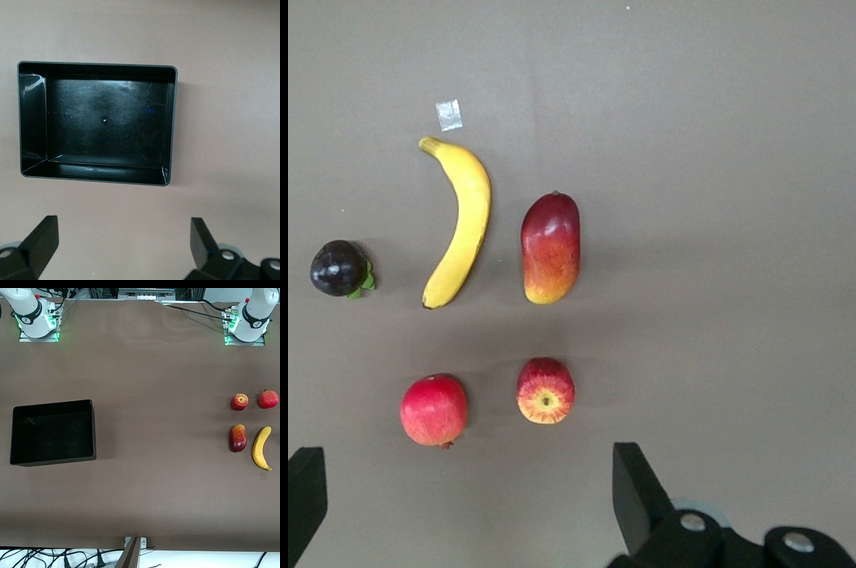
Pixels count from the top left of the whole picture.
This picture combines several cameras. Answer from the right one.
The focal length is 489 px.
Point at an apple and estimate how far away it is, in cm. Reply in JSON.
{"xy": [546, 391], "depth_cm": 54.2}
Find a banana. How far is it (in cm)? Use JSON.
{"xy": [463, 224], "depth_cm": 52.4}
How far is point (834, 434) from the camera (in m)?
0.593
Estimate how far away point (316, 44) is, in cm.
52.2
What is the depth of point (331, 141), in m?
0.545
